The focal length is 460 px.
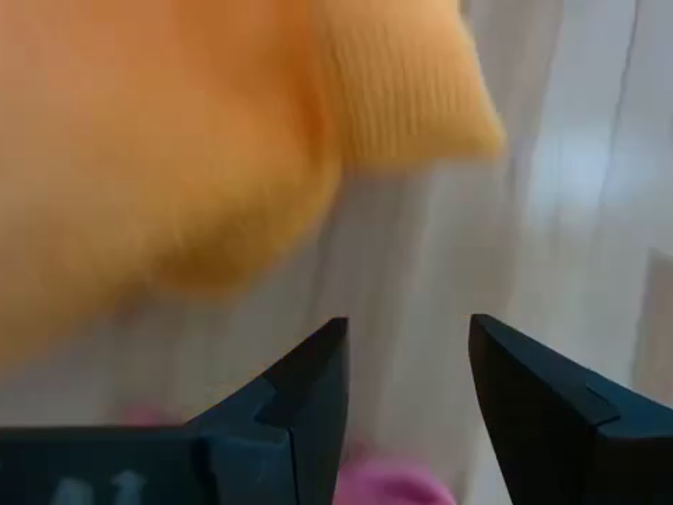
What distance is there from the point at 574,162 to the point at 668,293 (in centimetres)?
9.5

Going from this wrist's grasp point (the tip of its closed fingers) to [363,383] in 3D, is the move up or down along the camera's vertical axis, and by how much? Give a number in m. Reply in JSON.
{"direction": "down", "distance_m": 0.020}

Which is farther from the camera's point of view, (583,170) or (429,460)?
(583,170)

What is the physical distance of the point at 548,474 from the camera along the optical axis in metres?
0.07

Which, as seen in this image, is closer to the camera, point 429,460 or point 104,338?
point 104,338

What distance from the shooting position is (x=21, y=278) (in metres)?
0.09

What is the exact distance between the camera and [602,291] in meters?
0.19

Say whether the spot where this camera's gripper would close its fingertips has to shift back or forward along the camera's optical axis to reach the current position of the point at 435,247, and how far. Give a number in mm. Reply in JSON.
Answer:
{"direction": "forward", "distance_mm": 40}

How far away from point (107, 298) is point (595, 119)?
0.19 meters

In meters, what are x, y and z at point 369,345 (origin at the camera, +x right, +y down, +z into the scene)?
(0.010, 0.029, 0.138)

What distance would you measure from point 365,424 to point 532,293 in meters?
0.08

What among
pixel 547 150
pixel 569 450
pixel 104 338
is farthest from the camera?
pixel 547 150

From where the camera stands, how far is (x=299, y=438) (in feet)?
0.20

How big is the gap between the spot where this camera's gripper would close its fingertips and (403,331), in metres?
0.04

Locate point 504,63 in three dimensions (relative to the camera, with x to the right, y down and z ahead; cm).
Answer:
(6.0, -6.8, 15.9)

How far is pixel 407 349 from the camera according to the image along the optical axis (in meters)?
0.14

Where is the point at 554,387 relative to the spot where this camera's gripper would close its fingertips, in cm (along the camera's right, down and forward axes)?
(1.6, 0.0, -4.3)

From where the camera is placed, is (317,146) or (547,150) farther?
(547,150)

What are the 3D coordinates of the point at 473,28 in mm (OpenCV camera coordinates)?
(47, -76, 152)

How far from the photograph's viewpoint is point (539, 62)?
0.17m

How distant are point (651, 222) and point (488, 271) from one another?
106 mm

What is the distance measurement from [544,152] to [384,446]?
0.12 meters

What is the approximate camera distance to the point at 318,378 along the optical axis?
0.07 meters

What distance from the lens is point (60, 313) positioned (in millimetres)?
99

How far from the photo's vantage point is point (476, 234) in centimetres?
15.6

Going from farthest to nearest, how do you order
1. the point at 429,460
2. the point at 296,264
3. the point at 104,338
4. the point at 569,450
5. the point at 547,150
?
the point at 547,150 > the point at 429,460 > the point at 296,264 > the point at 104,338 > the point at 569,450

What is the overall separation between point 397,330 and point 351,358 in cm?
1.8
